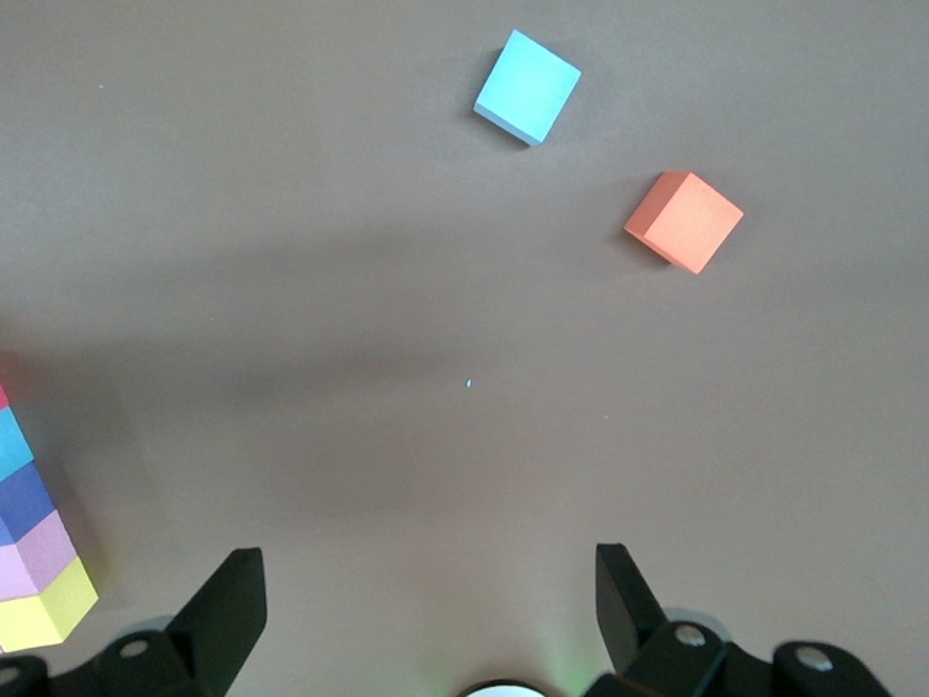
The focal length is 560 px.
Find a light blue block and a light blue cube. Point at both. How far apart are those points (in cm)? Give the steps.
Light blue block: at (15, 449), depth ≈ 55.1 cm
Light blue cube: at (530, 83), depth ≈ 42.4 cm
Difference across the image ≈ 58.0 cm
Depth difference = 55.1 - 42.4 = 12.7 cm
Distance = √(difference across the image² + depth difference²) = √(58.0² + 12.7²) = 59.4 cm
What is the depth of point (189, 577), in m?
0.623
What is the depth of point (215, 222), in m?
0.506
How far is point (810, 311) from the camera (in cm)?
54.7
